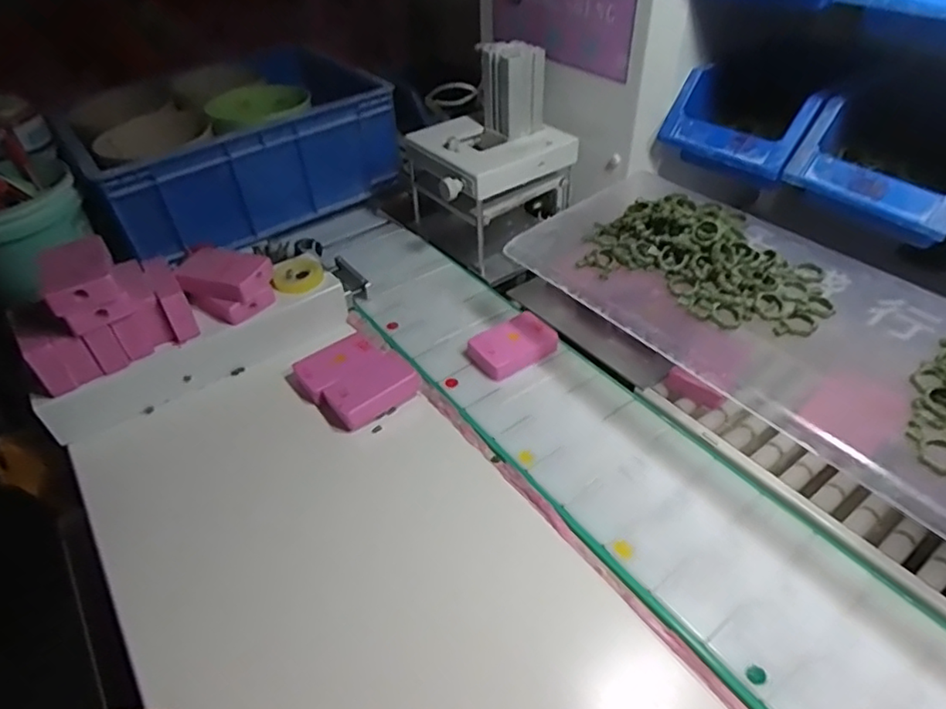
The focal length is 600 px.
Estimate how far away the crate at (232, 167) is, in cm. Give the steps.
Edge pixels: (83, 198), (394, 102)
Real size ≈ 38.8 cm
Size in pixels = sqrt((394 - 83)^2 + (198 - 102)^2) = 325 px
Distance = focal length * real size / size in pixels = 600 * 38.8 / 325 = 71.6 cm
